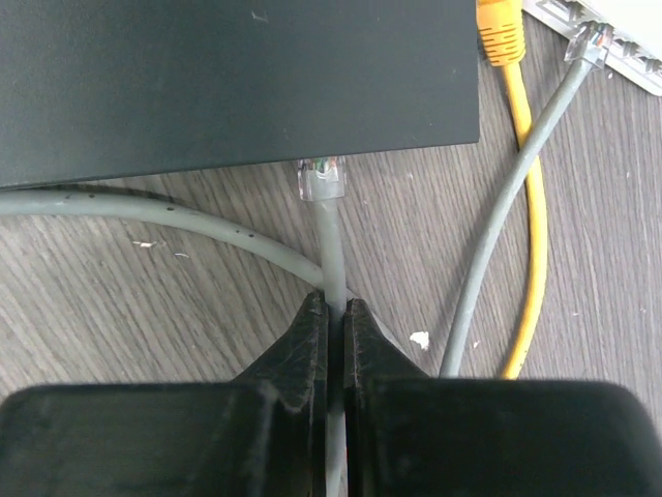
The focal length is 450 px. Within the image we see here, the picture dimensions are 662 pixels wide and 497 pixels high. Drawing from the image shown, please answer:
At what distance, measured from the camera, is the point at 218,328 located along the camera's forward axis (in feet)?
0.468

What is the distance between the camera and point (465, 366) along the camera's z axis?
18.4 cm

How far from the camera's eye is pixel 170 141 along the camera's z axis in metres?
0.099

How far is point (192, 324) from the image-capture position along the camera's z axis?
5.49 inches

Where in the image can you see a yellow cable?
(533, 238)

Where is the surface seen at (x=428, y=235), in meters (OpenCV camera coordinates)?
(0.036, -0.005, 0.163)

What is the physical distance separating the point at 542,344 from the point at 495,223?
69 mm

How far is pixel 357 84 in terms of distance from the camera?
10.9cm

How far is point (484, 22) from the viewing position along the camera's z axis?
5.62 inches

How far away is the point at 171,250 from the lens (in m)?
0.132

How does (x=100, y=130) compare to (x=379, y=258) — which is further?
(x=379, y=258)

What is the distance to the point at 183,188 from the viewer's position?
0.130 metres

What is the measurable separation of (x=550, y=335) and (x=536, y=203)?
66 mm

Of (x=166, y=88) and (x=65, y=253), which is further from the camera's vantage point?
(x=65, y=253)

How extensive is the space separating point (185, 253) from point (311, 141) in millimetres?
54

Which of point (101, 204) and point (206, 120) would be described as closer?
point (206, 120)

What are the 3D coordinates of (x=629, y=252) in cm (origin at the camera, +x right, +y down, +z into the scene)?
(14.1, 0.2, 20.4)

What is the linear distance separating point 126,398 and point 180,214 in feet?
0.328
